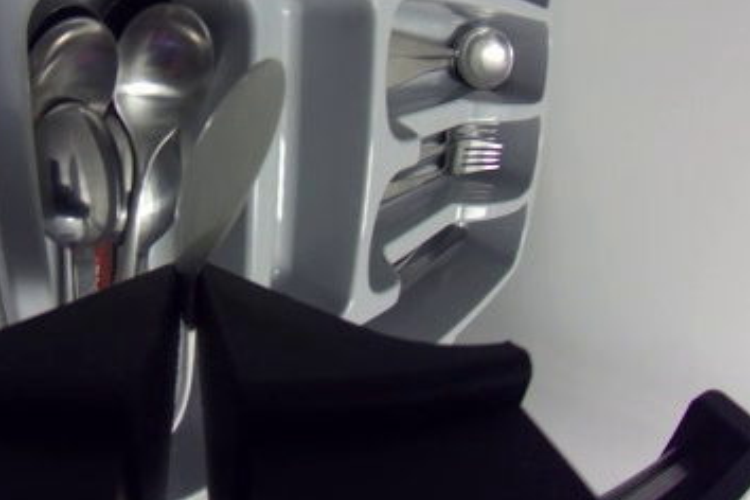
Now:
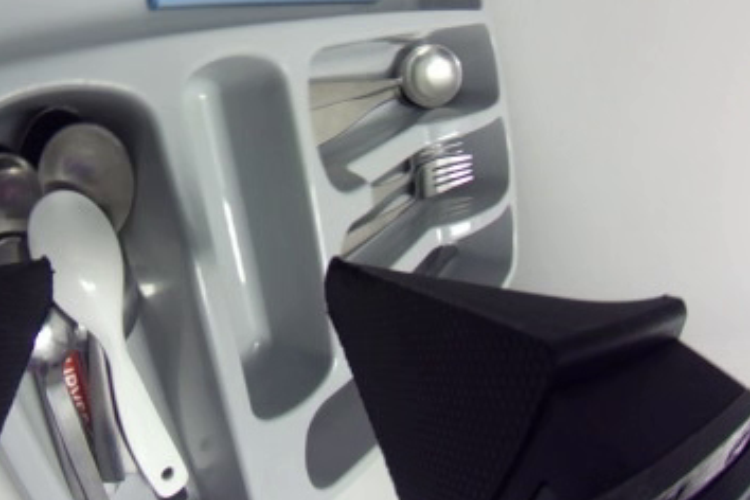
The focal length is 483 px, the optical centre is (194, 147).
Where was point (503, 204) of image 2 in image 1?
[521, 200]
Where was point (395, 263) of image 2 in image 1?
[407, 231]
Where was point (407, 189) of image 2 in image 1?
[437, 160]
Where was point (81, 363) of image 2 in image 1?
[111, 254]
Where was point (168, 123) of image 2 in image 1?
[262, 24]
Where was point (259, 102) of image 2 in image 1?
[340, 32]
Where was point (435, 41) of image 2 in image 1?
[495, 25]
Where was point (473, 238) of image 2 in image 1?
[484, 226]
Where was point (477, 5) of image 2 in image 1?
[543, 3]
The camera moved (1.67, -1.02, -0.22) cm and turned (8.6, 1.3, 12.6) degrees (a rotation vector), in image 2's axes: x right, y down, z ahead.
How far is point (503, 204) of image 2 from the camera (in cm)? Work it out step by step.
In image 1: (521, 200)
Lens distortion: too large to triangulate
Depth ≈ 28.4 cm
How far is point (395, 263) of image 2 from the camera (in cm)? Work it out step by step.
In image 1: (407, 231)
Lens distortion: too large to triangulate
Depth ≈ 24.0 cm
